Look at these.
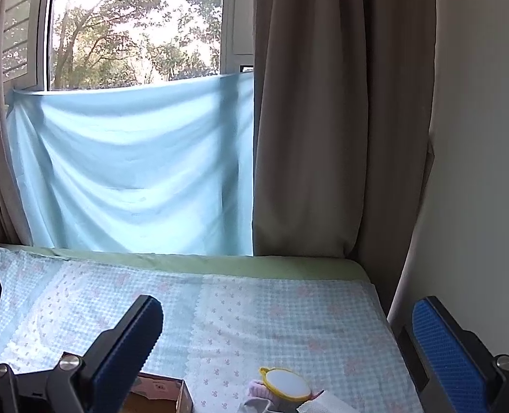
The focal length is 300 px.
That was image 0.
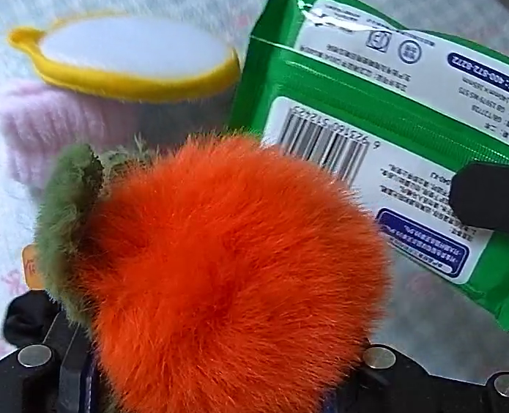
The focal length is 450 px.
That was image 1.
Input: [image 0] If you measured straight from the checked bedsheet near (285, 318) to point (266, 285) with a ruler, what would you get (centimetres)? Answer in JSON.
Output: {"result_cm": 15}
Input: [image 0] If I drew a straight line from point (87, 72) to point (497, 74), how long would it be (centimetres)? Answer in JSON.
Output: {"result_cm": 143}
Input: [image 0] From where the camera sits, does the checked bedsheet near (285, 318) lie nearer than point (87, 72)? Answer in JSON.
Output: {"result": true}
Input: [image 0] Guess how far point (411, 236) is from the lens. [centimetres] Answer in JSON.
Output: {"result_cm": 91}
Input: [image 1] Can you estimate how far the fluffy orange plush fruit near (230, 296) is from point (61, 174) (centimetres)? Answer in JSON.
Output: {"result_cm": 4}
